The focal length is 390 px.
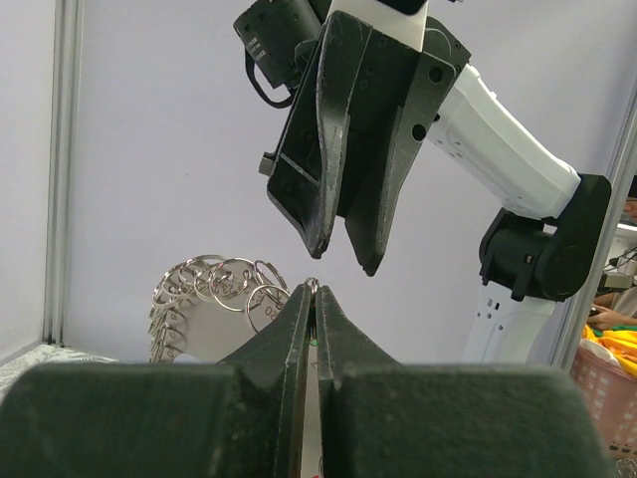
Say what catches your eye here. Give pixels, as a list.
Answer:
- keyring [215,281]

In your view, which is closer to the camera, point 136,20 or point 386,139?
point 386,139

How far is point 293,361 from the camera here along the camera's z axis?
7.8 cm

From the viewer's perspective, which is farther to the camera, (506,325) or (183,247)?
(183,247)

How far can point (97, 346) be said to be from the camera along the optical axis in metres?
0.842

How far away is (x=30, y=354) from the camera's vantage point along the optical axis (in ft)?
2.413

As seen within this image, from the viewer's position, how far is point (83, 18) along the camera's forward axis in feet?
2.365

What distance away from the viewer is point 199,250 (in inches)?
30.98

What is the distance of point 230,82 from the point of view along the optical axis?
722mm

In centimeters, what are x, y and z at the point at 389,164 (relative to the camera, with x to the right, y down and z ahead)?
(3.3, -3.8, 18.5)

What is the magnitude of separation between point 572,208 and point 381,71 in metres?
0.279

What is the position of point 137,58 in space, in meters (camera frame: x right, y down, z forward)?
(-0.348, -0.353, 0.728)

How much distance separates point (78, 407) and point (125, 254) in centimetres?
86.1

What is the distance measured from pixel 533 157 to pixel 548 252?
0.310 feet

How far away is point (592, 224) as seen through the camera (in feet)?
1.239

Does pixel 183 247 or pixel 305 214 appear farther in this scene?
pixel 183 247

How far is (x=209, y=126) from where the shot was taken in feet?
2.431

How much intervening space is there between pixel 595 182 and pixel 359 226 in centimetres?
30.5
